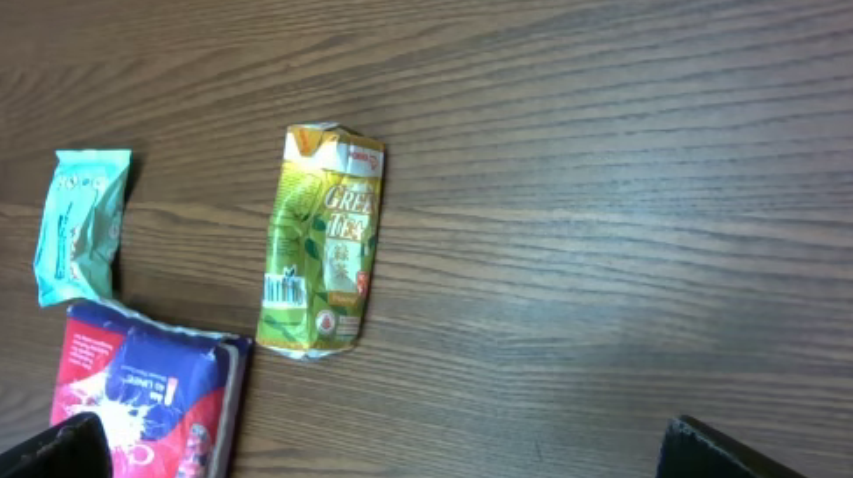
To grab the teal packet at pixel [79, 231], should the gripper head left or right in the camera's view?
left
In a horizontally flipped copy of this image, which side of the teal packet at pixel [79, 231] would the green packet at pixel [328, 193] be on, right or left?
left
